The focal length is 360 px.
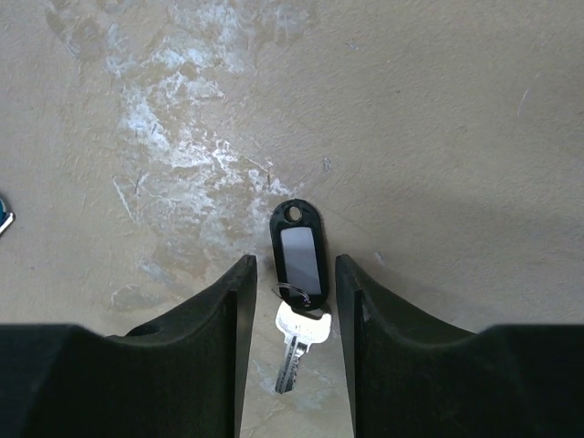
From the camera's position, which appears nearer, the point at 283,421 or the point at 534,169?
the point at 534,169

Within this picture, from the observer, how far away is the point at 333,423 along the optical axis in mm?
170

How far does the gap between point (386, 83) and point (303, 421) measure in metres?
0.16

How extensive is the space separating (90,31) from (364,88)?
0.13 m

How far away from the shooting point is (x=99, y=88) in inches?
6.46

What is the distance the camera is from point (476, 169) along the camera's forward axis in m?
0.13

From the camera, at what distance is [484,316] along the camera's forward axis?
14.4cm

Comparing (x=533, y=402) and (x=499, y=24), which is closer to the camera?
(x=533, y=402)

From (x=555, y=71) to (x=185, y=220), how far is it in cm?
15.6

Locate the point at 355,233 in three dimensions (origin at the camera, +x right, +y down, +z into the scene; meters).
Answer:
(0.024, 0.004, 0.149)

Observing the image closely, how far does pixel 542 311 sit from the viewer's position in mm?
138

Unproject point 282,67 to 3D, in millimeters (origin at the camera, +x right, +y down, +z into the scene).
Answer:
(-6, -62, 143)

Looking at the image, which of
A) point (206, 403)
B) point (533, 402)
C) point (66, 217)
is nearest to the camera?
point (533, 402)

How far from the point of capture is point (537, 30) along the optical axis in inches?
4.74

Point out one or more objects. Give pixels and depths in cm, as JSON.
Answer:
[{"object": "silver key", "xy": [297, 341], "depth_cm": 16.5}, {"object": "white label", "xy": [298, 248], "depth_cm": 15.4}]

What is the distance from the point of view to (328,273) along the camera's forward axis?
0.512 ft

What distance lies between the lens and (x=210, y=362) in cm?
7.0

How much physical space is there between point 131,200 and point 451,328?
15.3 centimetres
